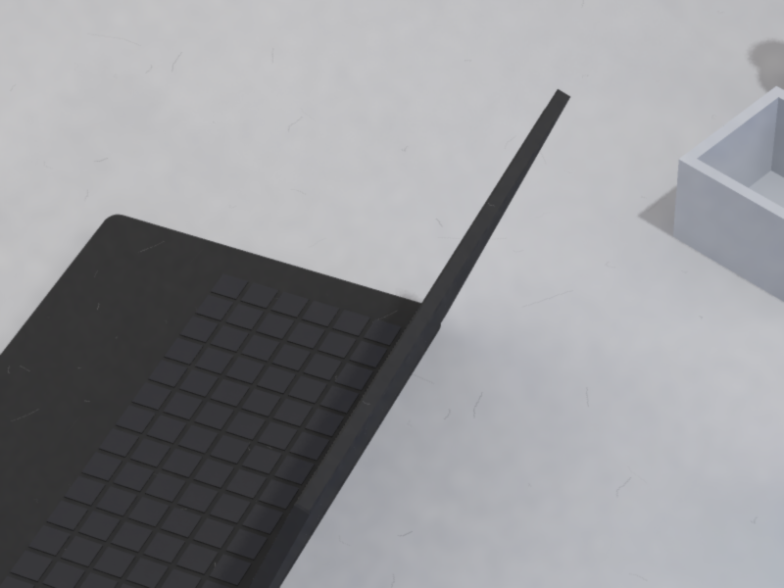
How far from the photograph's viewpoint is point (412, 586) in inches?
56.48

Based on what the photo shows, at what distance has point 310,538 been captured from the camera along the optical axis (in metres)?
1.457

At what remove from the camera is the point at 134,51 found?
176.1 cm

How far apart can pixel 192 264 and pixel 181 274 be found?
0.035 feet

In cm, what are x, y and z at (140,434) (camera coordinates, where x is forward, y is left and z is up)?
(150.0, 13.5, -7.6)

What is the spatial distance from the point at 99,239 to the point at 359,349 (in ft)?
0.584

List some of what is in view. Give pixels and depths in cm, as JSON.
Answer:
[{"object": "laptop", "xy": [202, 403], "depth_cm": 151.6}]

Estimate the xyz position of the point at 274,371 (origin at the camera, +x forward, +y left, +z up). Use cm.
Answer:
(153.1, 6.4, -4.3)

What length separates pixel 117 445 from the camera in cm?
149.3

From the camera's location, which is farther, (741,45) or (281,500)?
(741,45)

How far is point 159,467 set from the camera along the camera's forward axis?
1482 millimetres

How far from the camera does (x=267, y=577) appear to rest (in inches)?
49.73

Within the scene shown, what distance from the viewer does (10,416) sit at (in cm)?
151.1

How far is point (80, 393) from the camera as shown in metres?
1.523

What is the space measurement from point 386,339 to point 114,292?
0.525 ft

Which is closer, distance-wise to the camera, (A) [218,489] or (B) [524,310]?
(A) [218,489]

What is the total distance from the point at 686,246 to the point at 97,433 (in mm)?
365
